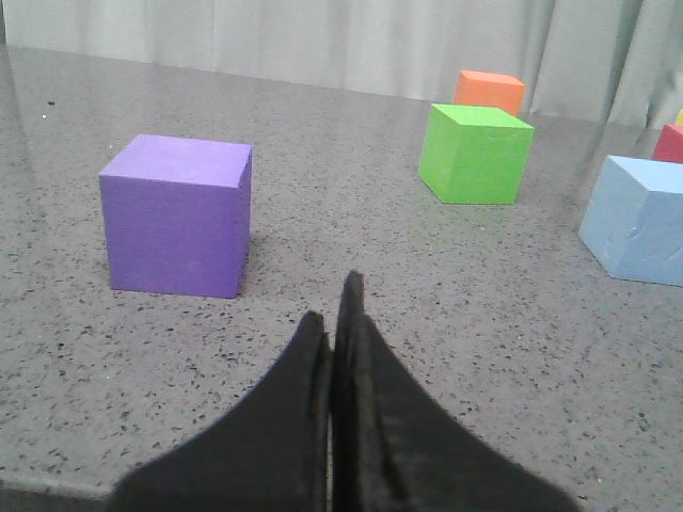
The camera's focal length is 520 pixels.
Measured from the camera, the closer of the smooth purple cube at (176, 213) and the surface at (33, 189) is the smooth purple cube at (176, 213).
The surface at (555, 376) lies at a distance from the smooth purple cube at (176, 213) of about 184 millimetres.
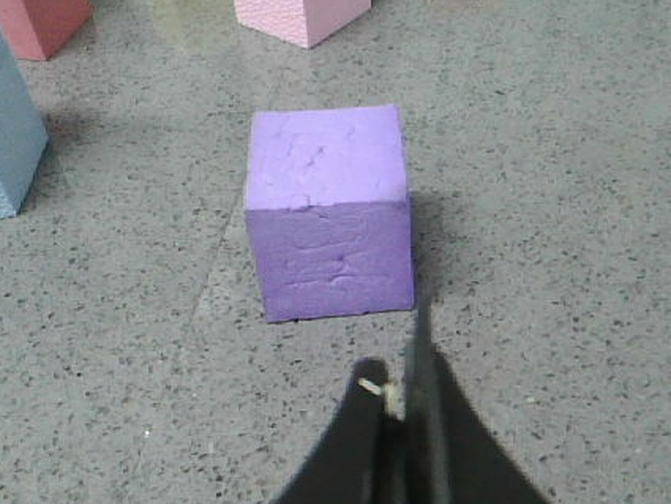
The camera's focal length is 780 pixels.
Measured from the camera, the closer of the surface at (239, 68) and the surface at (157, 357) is the surface at (157, 357).
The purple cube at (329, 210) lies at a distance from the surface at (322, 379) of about 63 millimetres.
